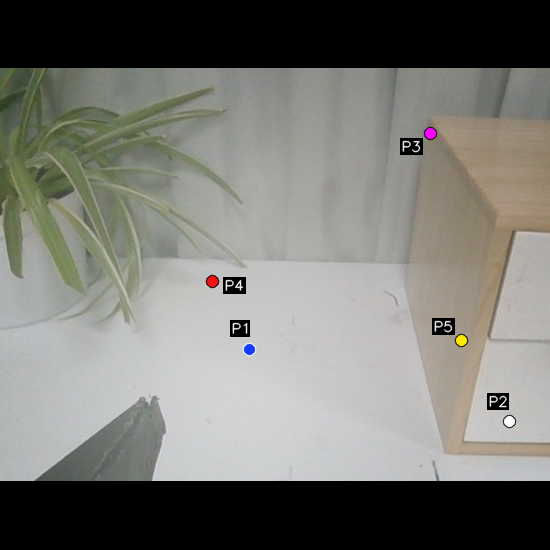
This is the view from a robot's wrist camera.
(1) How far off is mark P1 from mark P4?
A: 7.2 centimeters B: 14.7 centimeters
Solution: B
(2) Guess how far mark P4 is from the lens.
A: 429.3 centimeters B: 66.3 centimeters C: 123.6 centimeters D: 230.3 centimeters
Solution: B
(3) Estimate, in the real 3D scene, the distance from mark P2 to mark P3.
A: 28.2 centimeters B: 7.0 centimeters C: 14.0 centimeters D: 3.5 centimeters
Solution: A
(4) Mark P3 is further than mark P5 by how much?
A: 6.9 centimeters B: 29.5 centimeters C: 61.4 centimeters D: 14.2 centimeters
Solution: D
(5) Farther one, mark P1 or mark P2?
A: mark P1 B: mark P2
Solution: A
